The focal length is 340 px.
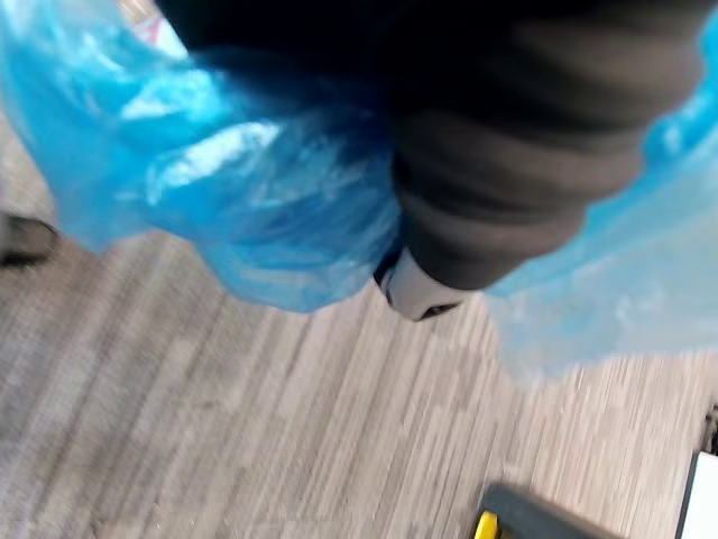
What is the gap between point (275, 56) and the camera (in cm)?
8.2

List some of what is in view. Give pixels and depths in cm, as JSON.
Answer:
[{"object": "blue bag", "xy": [236, 191], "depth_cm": 9.2}]

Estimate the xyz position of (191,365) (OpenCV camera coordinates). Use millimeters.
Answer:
(-302, 147, 582)

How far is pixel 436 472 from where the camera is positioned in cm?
97.3

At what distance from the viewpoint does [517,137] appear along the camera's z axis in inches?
2.67

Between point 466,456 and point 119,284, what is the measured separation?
1017mm

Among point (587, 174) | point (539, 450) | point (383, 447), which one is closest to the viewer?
point (587, 174)

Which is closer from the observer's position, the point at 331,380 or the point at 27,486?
the point at 27,486

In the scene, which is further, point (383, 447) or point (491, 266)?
point (383, 447)

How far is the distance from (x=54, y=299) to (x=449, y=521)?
1.115 meters

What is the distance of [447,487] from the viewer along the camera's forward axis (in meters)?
1.003

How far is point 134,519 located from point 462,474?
0.858m

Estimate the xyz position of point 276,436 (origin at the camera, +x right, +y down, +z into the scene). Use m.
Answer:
(-0.184, 0.314, 0.682)

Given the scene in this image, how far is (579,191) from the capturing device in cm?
7.7

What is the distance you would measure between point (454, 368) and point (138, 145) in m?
0.998

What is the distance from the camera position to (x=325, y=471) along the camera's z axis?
0.757 m

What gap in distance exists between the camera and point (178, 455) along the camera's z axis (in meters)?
0.580

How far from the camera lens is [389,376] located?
848 mm
